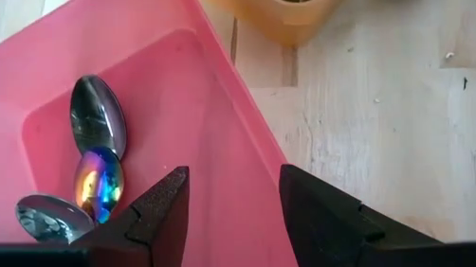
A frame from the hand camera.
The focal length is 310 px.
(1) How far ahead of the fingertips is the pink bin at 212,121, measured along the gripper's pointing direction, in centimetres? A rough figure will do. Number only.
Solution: 11
